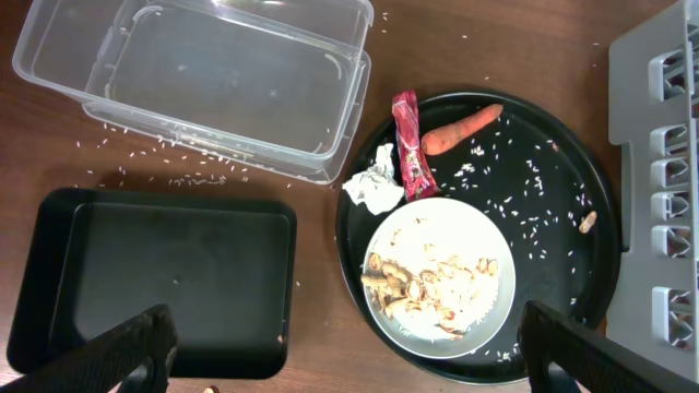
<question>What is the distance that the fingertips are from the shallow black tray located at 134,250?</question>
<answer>~398 millimetres.</answer>
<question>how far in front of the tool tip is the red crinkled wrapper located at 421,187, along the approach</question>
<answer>~329 millimetres.</answer>
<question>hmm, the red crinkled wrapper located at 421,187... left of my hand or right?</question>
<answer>Right.</answer>
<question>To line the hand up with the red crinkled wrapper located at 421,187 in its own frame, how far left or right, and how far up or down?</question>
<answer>Right 87 millimetres, down 110 millimetres.</answer>
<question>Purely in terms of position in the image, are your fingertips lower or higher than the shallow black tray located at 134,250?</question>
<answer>Lower.</answer>
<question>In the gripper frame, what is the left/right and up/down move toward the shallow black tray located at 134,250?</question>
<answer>Left 248 millimetres, down 162 millimetres.</answer>
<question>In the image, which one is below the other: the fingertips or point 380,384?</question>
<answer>Point 380,384.</answer>
